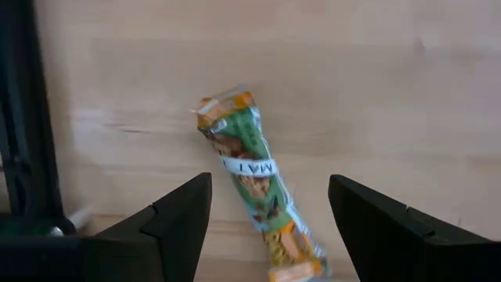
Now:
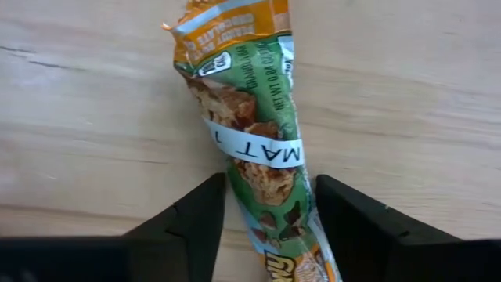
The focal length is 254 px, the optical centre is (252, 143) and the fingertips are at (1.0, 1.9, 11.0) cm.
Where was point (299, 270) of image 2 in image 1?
[283, 239]
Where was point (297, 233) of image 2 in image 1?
[277, 214]
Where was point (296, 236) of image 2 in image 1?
[277, 216]
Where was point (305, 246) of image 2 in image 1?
[285, 222]
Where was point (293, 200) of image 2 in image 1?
[271, 195]
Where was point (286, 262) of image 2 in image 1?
[274, 234]
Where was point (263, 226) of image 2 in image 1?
[258, 213]
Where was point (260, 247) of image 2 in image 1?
[259, 227]
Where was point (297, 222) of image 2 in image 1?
[277, 207]
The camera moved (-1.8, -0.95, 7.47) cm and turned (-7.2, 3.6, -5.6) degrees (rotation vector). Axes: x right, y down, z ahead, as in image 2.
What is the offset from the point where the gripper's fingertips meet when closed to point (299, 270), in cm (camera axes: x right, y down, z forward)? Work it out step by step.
In image 1: (283, 239)
Lens distortion: small
Without the rotation = (283, 239) rotated by (7.2, -3.6, 5.6) degrees = (258, 205)
Parallax in y = 205 - 270 = -65 px
Pixels from centre = 205 - 143 = 62 px
Depth = (focal length × move down - pixels from centre × move ahead) / parallax = (254 × (-0.95) - 62 × 7.47) / (-65) = (-241.3 - 463.14) / (-65) = -704.44 / (-65) = 10.8 cm
Right of the camera = (x - centre x) × depth / focal length = (299 - 252) × 10.8 / 254 = 2.0 cm
Down from the camera = (y - centre y) × depth / focal length = (270 - 143) × 10.8 / 254 = 5.4 cm
Offset = (right, down, depth) - fingertips = (2.0, 5.4, 10.8) - (1.0, 1.9, 11.0) = (1.0, 3.5, -0.2) cm
Would closing now pinch that exact spot? no
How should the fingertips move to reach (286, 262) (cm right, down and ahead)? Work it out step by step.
In image 1: (274, 234)
Lens distortion: small
Without the rotation = (274, 234) rotated by (7.2, -3.6, 5.6) degrees = (250, 200)
Parallax in y = 200 - 262 = -62 px
Pixels from centre = 200 - 143 = 57 px
Depth = (focal length × move down - pixels from centre × move ahead) / parallax = (254 × (-0.95) - 57 × 7.47) / (-62) = (-241.3 - 425.79) / (-62) = -667.09 / (-62) = 10.8 cm
Right of the camera = (x - centre x) × depth / focal length = (286 - 252) × 10.8 / 254 = 1.4 cm
Down from the camera = (y - centre y) × depth / focal length = (262 - 143) × 10.8 / 254 = 5.1 cm
Offset = (right, down, depth) - fingertips = (1.4, 5.1, 10.8) - (1.0, 1.9, 11.0) = (0.4, 3.2, -0.2) cm
Would closing now pinch that exact spot? no
